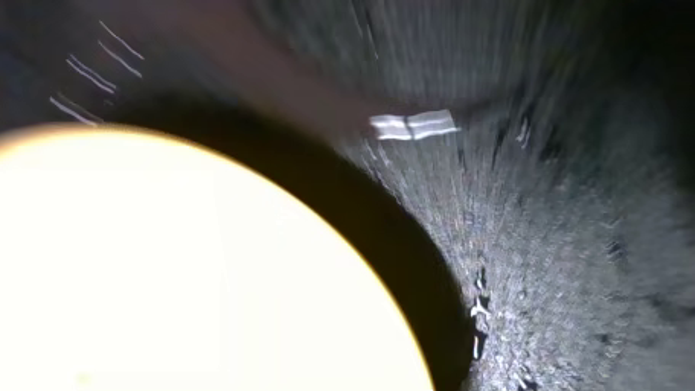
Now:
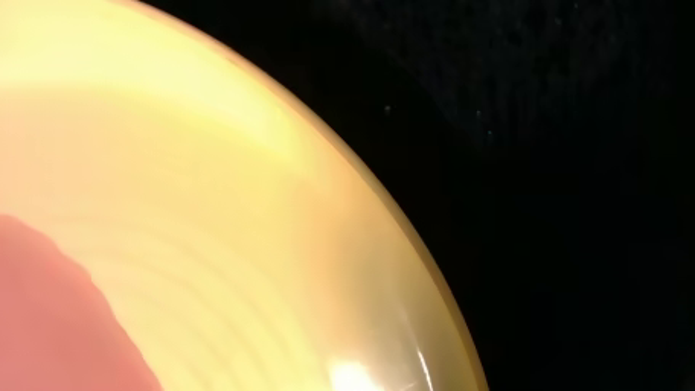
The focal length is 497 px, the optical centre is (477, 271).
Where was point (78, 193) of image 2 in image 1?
out of view
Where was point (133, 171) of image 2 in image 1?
out of view
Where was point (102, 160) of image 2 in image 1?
out of view
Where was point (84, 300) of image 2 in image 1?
out of view
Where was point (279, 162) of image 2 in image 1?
out of view
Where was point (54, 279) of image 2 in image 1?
out of view
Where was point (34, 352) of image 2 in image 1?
out of view
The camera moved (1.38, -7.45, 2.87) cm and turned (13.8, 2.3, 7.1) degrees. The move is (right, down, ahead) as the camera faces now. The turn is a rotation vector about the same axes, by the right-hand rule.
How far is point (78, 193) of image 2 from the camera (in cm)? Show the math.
In image 1: out of view, so can't triangulate
Depth by eye ≈ 10.0 cm
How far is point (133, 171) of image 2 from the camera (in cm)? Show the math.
In image 1: out of view, so can't triangulate
Depth by eye ≈ 9.8 cm
